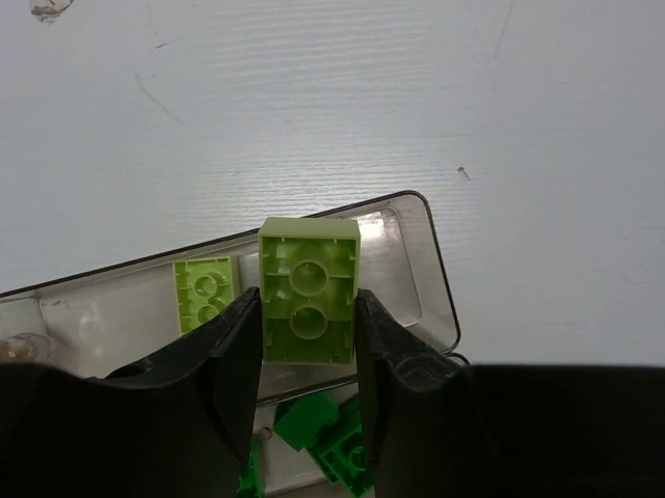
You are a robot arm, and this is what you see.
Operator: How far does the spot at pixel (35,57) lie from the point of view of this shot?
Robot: It's about 23.9 cm away.
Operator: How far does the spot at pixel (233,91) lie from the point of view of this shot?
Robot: It's about 24.3 cm away.
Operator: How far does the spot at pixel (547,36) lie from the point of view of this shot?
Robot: It's about 24.9 cm away.
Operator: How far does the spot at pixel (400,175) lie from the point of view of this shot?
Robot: It's about 24.8 cm away.
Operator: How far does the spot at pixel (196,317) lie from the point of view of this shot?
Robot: It's about 22.2 cm away.
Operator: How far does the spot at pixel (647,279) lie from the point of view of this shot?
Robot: It's about 25.6 cm away.
